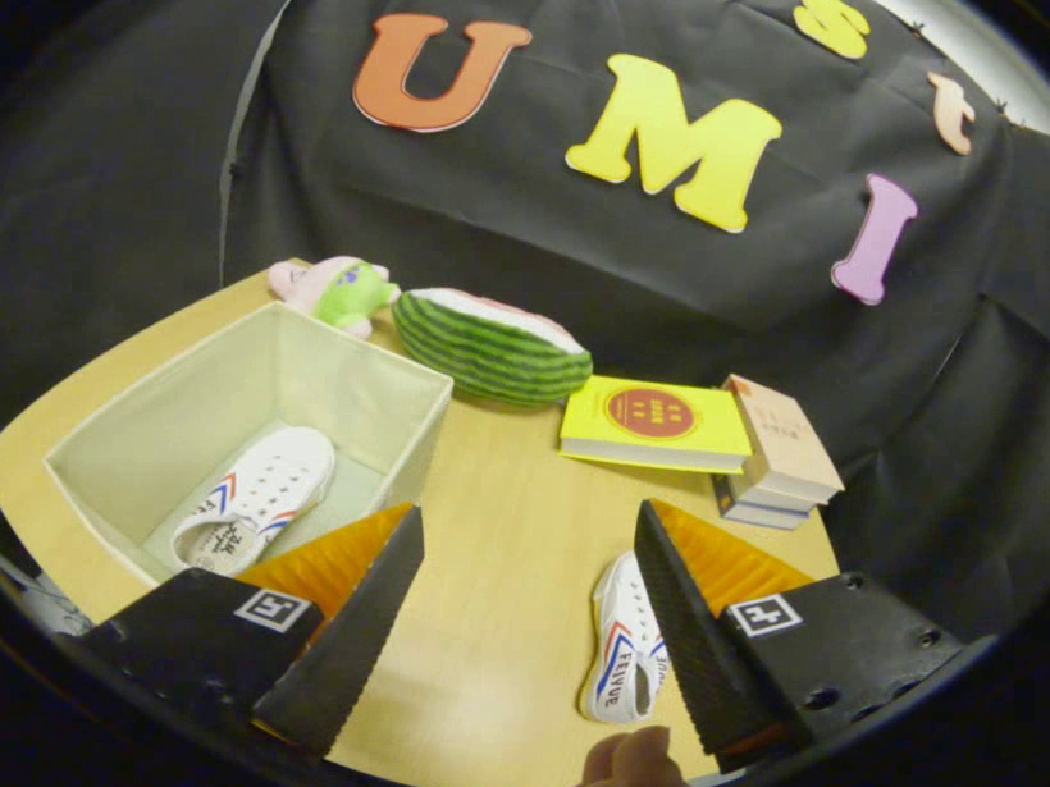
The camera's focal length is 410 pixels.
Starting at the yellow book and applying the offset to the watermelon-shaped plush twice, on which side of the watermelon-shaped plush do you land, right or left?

left

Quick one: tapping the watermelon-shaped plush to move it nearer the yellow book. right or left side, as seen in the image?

left

